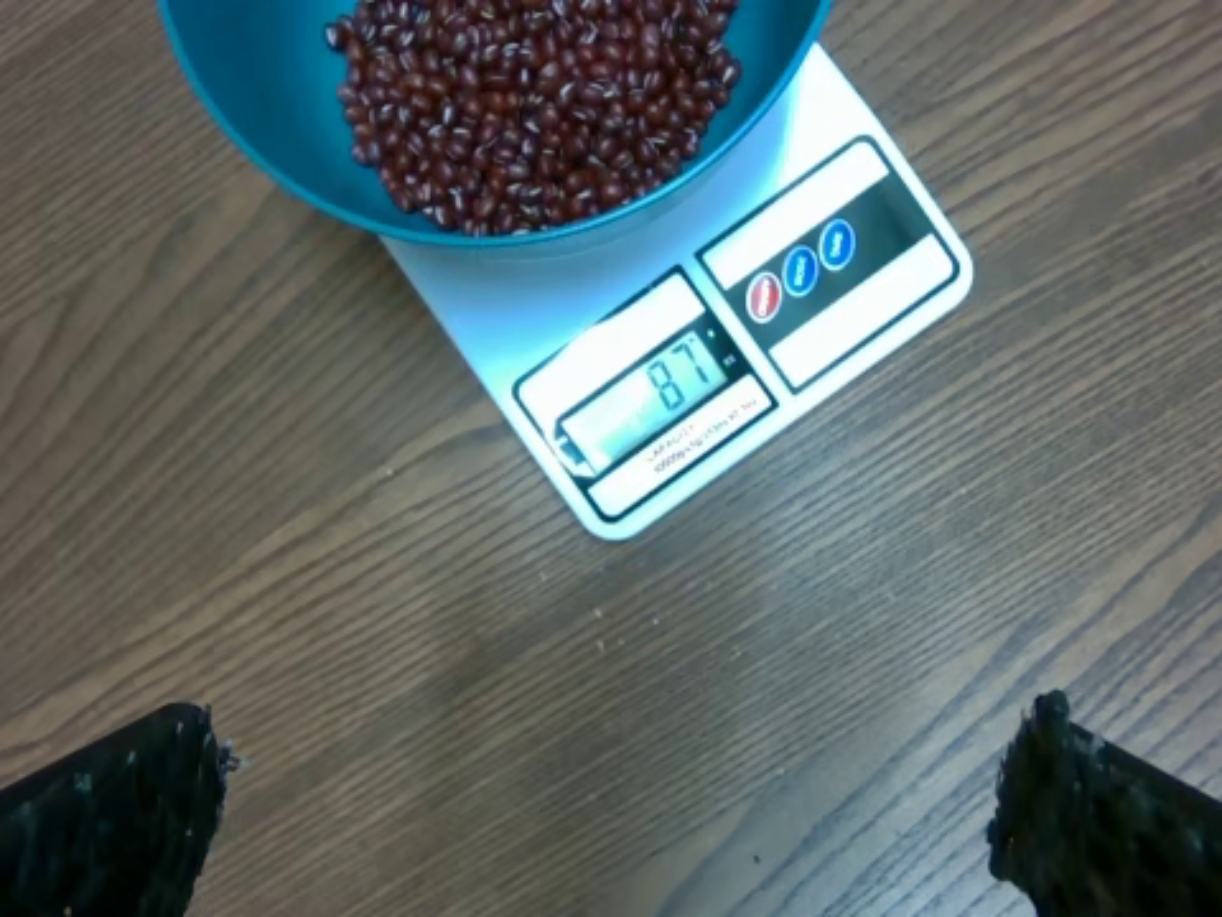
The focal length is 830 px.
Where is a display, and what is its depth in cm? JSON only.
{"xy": [681, 378], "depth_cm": 26.7}
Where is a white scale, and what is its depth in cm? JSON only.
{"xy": [663, 332], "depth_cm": 26.6}
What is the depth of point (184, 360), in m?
0.297
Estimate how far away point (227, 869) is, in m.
0.285
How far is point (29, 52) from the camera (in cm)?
30.9
